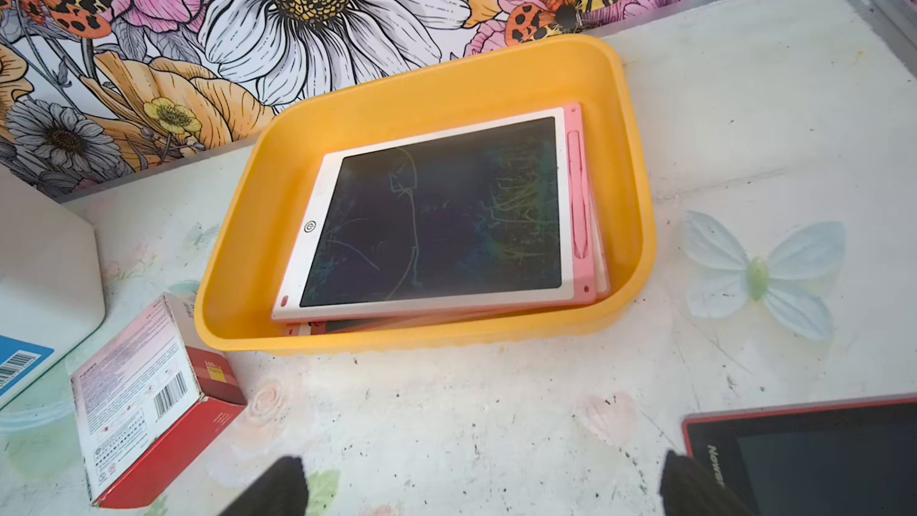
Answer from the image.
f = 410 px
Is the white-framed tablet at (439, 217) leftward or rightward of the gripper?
left

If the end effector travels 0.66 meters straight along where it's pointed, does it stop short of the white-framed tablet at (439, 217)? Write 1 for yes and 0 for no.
0

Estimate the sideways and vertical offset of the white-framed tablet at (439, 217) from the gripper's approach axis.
0.043 meters left; 0.062 meters down

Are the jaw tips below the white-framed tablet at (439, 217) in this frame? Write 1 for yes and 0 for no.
1

